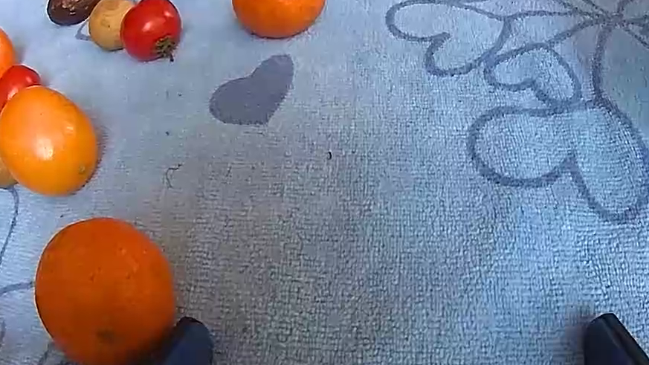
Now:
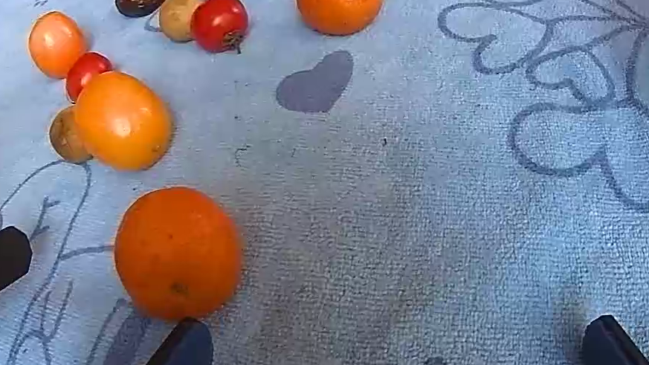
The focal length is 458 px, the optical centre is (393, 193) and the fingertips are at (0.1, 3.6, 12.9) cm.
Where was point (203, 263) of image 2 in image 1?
[130, 305]
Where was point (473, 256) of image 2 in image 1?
[435, 283]
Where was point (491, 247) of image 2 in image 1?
[455, 273]
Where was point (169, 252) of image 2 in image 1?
[92, 294]
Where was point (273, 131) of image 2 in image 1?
[207, 146]
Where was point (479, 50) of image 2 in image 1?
[431, 50]
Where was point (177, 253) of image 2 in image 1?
[101, 294]
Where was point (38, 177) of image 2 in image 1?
out of view
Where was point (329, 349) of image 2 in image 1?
out of view
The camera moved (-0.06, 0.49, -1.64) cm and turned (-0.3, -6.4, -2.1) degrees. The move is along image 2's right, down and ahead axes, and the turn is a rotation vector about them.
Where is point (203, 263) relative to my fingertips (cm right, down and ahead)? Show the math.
In image 1: (130, 305)
Lens distortion: too large to triangulate
Estimated depth ≈ 11.4 cm
Right of the camera ≈ -5.1 cm
Down from the camera ≈ 1.9 cm
From the fingertips = (right, down, depth) - fingertips = (-5.1, 1.9, 11.4) - (0.1, 3.6, 12.9) = (-5.2, -1.7, -1.5) cm
Between the fingers? no
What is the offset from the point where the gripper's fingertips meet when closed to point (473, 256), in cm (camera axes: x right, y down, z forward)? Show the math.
In image 1: (435, 283)
Lens distortion: small
With the camera's turn undone = (435, 283) rotated by (0.3, 6.4, 2.1) degrees = (484, 284)
Shift in y = 284 - 256 = 28 px
Pixels from centre = 284 - 193 = 91 px
Depth = (focal length * move down - pixels from centre * move ahead) / shift = (458 * 0.49 - 91 * (-1.64)) / 28 = (224.42 - (-149.24)) / 28 = 373.66 / 28 = 13.3 cm
Right of the camera = (x - centre x) * depth / focal length = (473 - 393) * 13.3 / 458 = 2.3 cm
Down from the camera = (y - centre y) * depth / focal length = (256 - 193) * 13.3 / 458 = 1.8 cm
From the fingertips = (right, down, depth) - fingertips = (2.3, 1.8, 13.3) - (0.1, 3.6, 12.9) = (2.2, -1.8, 0.4) cm
Between the fingers? maybe
